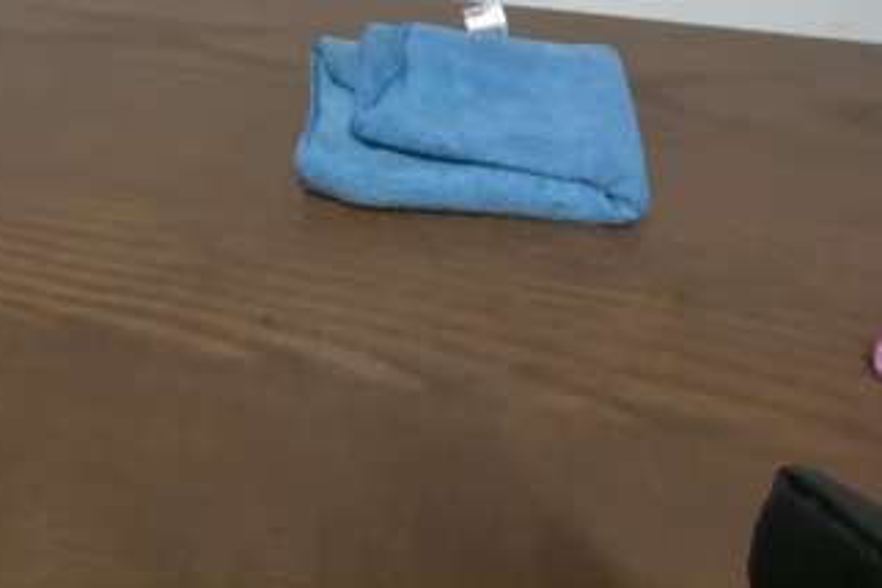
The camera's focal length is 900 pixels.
estimated width of the blue cloth	155 mm
